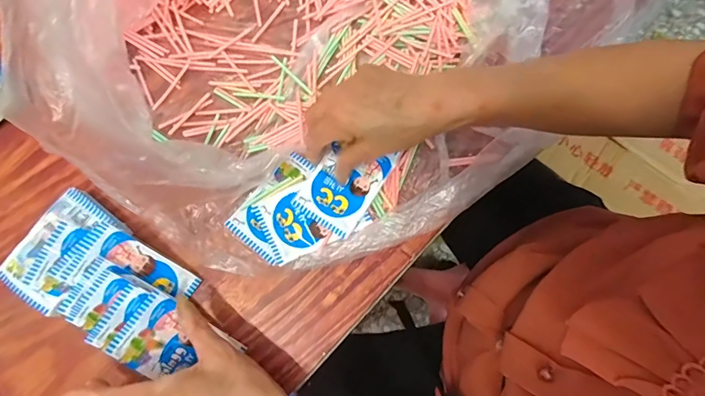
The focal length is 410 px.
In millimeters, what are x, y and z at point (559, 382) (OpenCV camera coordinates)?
(139, 125, 274)

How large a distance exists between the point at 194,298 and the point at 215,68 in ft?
0.801

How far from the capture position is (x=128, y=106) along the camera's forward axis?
326mm

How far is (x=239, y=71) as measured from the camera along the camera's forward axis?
441mm

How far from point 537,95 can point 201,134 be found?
12.76 inches

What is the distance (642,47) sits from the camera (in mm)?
317

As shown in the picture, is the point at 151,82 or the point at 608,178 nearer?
the point at 151,82

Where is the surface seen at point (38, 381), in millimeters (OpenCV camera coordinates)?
(-298, 174, 385)

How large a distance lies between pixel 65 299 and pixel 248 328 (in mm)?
166

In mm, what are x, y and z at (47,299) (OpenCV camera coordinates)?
(-283, 94, 377)

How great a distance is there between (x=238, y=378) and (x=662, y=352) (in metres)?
0.284

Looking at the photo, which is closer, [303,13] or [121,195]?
[121,195]

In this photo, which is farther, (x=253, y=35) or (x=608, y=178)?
(x=608, y=178)

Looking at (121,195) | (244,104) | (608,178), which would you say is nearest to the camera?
(121,195)

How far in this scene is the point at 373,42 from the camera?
0.439 meters

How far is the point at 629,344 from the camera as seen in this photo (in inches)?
8.17

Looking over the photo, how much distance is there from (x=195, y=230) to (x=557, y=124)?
35.2 centimetres

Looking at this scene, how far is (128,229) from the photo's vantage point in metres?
0.414

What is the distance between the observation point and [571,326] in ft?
0.784

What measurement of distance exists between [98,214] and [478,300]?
0.386m

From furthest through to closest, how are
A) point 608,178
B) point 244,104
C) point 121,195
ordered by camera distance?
point 608,178
point 244,104
point 121,195

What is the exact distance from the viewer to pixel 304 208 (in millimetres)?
412

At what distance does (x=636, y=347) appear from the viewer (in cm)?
20.4
